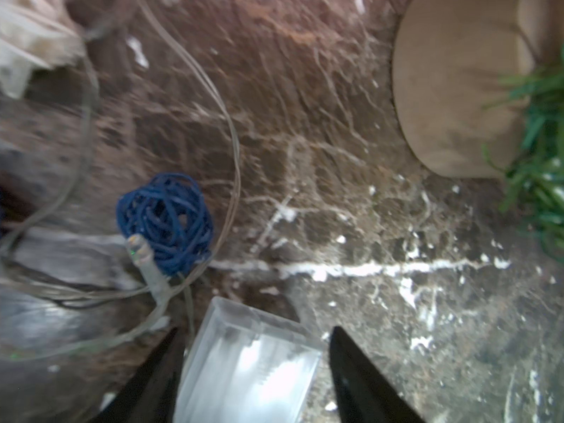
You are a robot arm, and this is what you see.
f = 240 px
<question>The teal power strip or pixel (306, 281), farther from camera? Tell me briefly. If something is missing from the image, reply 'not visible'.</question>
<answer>not visible</answer>
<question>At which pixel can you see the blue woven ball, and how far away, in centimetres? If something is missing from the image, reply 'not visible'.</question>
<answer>(165, 224), 7.9 centimeters</answer>
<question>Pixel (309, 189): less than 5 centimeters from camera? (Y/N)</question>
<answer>N.</answer>
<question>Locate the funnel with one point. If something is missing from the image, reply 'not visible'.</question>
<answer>not visible</answer>
